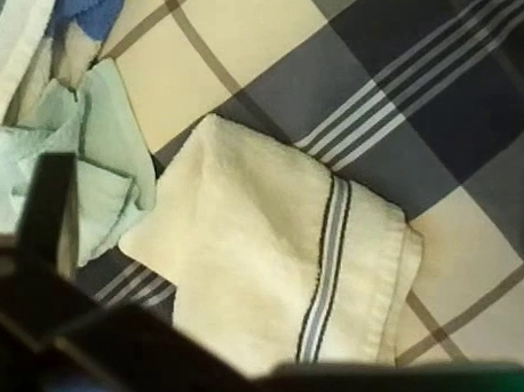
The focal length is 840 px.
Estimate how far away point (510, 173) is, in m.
0.584
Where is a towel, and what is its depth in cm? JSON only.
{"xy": [287, 252], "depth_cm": 60.0}
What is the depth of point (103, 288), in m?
0.661
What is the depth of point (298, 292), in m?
0.610
